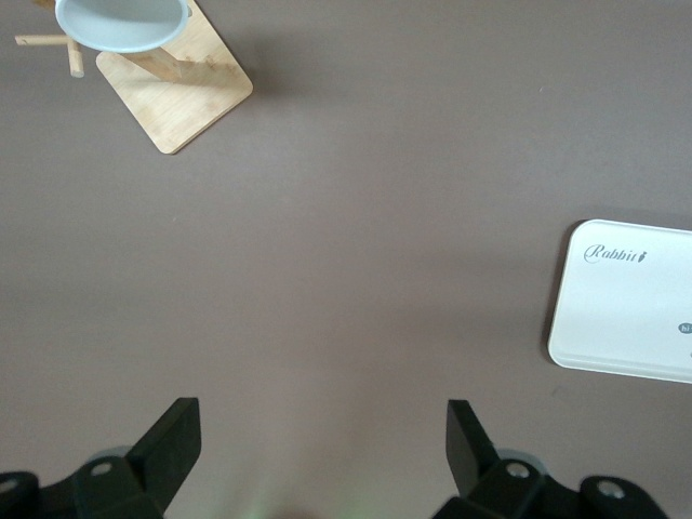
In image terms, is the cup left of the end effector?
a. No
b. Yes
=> b. Yes
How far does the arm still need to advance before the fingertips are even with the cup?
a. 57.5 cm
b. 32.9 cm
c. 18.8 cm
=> c. 18.8 cm
